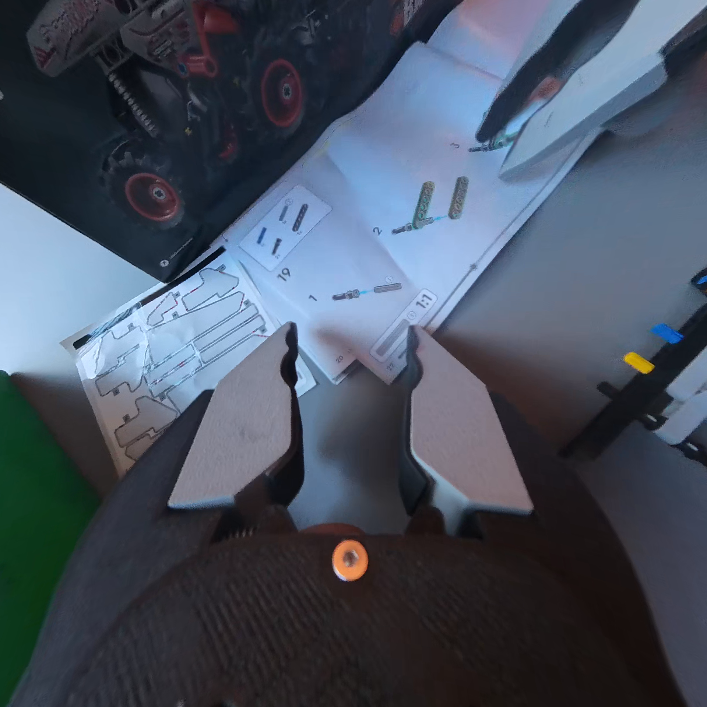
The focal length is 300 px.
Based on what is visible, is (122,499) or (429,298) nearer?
(122,499)

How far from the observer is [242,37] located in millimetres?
126

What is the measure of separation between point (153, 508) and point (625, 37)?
0.22 metres

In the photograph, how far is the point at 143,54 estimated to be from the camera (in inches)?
4.23

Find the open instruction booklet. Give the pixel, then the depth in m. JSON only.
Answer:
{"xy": [344, 214], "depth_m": 0.176}

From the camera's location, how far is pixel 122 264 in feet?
0.63

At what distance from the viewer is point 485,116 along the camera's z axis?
6.45 inches

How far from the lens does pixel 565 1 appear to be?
0.431ft

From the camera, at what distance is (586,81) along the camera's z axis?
0.401 feet

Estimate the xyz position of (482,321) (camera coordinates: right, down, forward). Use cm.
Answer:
(6.7, -1.6, 15.3)

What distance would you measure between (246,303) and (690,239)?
0.766ft

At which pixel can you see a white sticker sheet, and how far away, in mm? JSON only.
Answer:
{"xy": [164, 359], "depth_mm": 172}

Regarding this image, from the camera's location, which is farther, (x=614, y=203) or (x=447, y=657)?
(x=614, y=203)

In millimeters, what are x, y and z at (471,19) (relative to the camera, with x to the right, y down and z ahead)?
(78, -220, 195)

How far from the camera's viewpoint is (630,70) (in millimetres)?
112

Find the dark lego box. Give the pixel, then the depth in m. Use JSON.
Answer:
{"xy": [153, 115], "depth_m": 0.121}

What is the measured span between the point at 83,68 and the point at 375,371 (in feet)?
0.51

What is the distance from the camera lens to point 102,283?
0.623 ft

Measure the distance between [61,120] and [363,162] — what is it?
137mm
